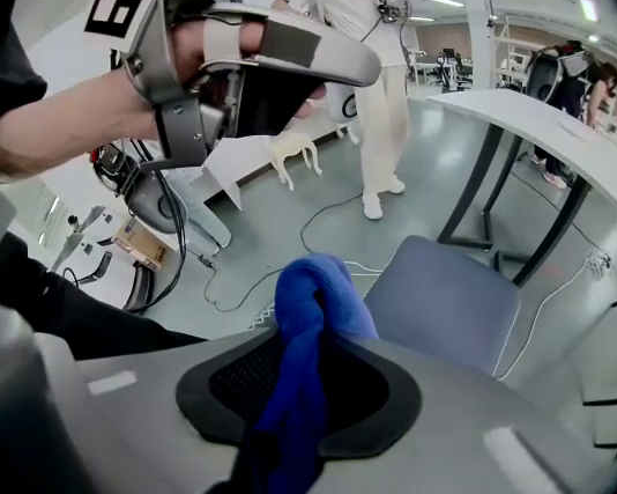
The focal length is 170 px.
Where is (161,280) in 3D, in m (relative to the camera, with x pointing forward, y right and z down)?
(1.643, -1.712, 0.393)

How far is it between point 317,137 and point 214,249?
191.1cm

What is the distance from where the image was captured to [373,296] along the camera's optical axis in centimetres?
45.4

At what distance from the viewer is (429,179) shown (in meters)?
1.21

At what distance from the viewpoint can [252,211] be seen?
1.76 metres

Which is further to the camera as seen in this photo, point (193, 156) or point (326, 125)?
point (326, 125)

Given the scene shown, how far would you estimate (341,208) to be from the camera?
1.35 meters

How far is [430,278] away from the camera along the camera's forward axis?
42.1cm

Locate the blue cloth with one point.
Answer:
[317,306]

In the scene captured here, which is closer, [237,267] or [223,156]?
[237,267]

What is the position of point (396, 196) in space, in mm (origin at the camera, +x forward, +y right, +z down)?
(1227, 676, -388)

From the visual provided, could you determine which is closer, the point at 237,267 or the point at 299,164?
the point at 237,267

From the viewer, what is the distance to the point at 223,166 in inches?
73.77

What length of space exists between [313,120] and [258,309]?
87.76 inches

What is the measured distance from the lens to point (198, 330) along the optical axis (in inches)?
44.37

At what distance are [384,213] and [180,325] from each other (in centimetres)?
185.9

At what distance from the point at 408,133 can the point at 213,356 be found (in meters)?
1.38

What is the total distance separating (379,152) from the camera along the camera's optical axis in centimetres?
88.6
